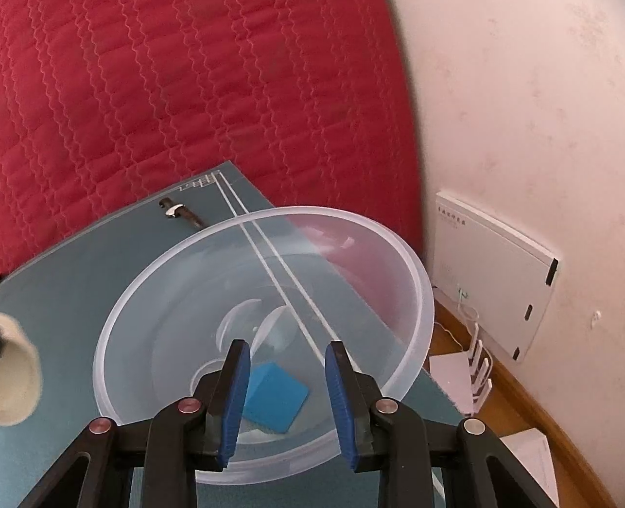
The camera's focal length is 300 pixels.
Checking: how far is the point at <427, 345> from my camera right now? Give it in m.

0.134 meters

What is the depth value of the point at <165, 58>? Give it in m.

0.444 meters

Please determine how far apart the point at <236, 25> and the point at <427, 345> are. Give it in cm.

64.1 centimeters

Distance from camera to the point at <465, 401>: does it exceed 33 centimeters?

Yes

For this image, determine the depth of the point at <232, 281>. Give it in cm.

25.8 centimeters

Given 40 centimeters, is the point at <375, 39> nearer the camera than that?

No

